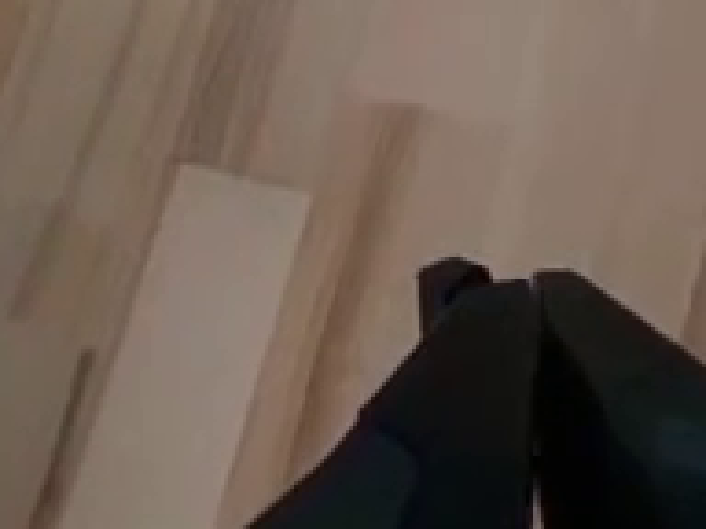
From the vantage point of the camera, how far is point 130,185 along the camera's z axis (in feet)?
1.024

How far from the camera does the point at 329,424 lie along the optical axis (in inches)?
10.75

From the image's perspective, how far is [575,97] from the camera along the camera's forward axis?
256 mm

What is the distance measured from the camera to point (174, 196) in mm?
304

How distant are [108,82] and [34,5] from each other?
0.129 ft

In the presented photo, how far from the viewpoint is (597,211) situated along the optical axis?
250mm

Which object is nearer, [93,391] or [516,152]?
[516,152]

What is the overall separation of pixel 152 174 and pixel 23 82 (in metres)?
0.056

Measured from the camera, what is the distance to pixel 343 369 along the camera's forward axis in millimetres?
274

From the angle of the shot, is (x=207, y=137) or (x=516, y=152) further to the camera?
(x=207, y=137)

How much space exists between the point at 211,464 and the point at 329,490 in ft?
0.734

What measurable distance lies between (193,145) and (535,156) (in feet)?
0.304

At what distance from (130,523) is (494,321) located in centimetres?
22.0

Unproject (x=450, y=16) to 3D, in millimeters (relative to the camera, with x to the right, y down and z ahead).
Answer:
(23, -58, 274)

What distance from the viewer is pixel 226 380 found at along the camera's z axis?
0.288 m

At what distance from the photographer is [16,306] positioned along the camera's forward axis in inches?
12.76

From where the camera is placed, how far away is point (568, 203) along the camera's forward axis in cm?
25.3

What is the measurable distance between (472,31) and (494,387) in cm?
20.0

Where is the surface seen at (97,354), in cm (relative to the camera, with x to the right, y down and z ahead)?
(-6.4, 2.2, 30.9)

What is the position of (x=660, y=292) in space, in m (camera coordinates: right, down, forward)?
(0.063, 0.005, 0.241)
